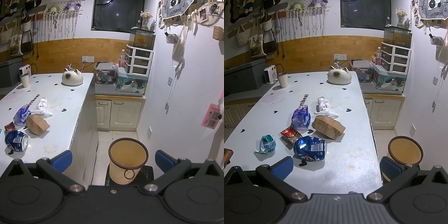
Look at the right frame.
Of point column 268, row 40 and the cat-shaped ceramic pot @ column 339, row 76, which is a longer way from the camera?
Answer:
point column 268, row 40
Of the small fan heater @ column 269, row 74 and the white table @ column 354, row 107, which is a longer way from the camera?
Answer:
the small fan heater
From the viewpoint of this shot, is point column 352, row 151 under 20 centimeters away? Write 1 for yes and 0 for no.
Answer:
0
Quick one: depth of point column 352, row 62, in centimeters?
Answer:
about 158.3 centimeters
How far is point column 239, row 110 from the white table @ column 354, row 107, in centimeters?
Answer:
about 169.2 centimeters
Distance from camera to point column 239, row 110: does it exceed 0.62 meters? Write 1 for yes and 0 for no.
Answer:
1
